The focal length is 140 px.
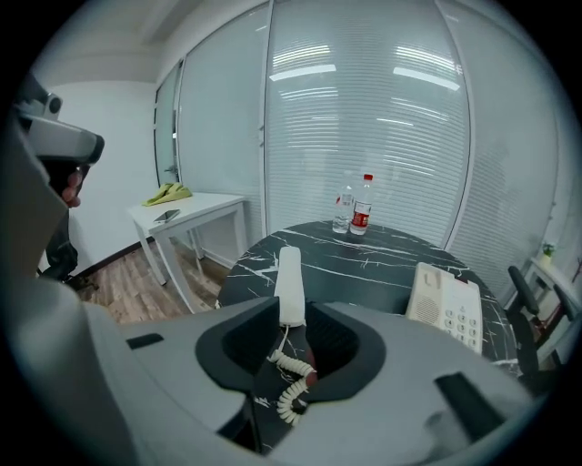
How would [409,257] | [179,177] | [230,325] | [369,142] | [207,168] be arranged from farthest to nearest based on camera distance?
[179,177] → [207,168] → [369,142] → [409,257] → [230,325]

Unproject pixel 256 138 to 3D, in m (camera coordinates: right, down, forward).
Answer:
(-0.206, -0.548, 0.718)

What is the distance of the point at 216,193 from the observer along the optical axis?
1.024m

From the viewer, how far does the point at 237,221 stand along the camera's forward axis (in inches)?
35.05

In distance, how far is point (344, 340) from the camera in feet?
0.200

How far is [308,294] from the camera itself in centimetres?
24.7

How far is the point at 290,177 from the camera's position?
744mm

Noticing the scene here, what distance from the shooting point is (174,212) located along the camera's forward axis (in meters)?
0.514

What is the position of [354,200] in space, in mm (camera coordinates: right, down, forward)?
(230, -110, 472)

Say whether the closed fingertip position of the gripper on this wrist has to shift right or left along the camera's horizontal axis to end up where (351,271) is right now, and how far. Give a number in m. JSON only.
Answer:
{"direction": "right", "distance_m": 0.152}

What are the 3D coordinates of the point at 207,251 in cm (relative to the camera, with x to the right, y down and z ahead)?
(-95.5, 24.1, 141.7)

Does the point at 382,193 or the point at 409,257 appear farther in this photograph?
the point at 382,193

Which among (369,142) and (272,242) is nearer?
(272,242)

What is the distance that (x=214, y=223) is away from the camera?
1176mm

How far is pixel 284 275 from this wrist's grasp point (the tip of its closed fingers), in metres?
0.137

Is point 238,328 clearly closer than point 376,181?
Yes

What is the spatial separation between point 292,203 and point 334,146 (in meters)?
0.381

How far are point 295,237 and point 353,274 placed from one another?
0.230 m

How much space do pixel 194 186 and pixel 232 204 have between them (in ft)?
2.347

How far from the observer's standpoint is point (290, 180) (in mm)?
752

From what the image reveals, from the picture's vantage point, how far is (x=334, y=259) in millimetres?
352

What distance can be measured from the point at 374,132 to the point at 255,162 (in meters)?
0.670

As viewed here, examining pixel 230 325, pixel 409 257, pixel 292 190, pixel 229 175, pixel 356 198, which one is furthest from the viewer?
pixel 229 175

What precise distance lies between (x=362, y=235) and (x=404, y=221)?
299 mm

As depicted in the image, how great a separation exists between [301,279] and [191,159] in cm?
143.8

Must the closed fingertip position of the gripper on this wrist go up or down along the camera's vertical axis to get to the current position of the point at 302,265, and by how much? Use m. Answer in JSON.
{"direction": "down", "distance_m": 0.032}

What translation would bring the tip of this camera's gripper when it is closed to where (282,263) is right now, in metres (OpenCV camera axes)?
(-0.011, 0.014, 0.166)
